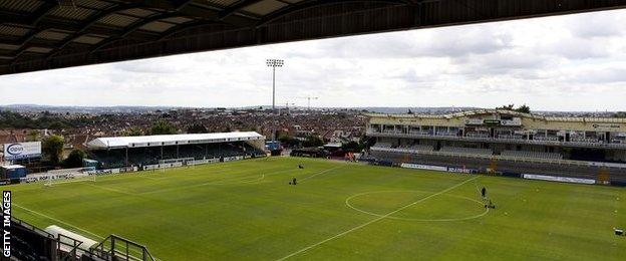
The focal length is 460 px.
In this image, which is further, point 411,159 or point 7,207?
point 411,159

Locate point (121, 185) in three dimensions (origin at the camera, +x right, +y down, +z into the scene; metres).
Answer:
(-19.73, 5.64, 47.69)

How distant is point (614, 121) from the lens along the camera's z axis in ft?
187

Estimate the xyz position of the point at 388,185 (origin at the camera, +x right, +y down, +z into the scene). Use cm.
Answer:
(799, 577, 4872)

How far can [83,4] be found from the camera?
16.1 m

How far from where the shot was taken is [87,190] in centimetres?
4469

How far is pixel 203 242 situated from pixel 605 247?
74.5ft

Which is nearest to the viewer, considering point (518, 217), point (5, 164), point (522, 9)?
point (522, 9)

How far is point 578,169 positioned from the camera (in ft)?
187

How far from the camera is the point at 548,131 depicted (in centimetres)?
6209

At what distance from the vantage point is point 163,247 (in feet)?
81.6

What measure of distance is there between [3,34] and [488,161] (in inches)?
2277

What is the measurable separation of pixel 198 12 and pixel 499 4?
9.84m

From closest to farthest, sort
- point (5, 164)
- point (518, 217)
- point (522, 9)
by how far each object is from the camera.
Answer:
1. point (522, 9)
2. point (518, 217)
3. point (5, 164)

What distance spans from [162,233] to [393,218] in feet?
51.0

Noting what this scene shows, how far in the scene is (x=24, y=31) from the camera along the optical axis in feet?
66.2

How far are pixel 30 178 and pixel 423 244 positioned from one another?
46.4 metres

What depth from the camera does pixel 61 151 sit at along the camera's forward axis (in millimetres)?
69438

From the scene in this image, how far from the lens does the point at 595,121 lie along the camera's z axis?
58.3 meters

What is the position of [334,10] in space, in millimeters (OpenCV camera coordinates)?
(772, -4290, 16531)

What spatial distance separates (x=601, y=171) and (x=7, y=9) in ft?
199

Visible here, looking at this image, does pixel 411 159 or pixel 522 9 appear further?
pixel 411 159

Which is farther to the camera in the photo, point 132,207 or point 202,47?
point 132,207
